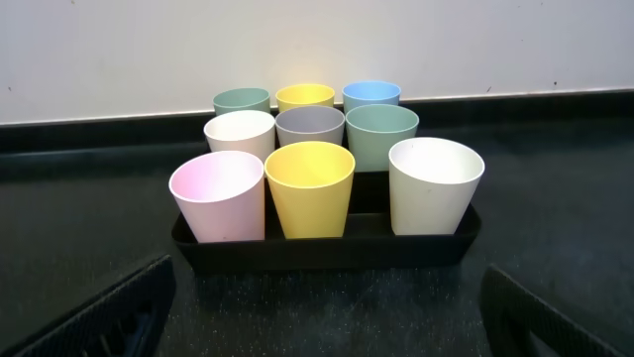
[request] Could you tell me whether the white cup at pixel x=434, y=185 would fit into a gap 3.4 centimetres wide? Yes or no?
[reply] no
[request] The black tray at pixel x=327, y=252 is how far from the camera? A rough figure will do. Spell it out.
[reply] twenty-eight centimetres
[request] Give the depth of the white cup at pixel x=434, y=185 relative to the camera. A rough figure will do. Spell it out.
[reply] twenty-four centimetres
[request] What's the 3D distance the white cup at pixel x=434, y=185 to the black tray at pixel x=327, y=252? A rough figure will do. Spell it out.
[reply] ten centimetres
